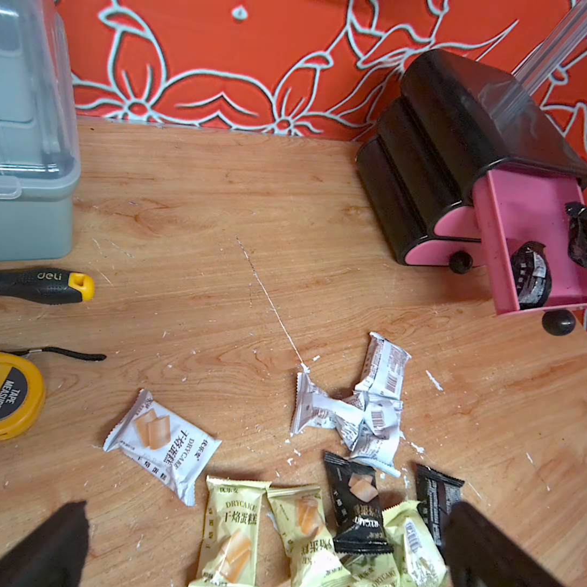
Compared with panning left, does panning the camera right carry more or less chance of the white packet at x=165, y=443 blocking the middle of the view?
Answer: less
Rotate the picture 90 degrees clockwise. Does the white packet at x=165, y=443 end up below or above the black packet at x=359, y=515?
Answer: above
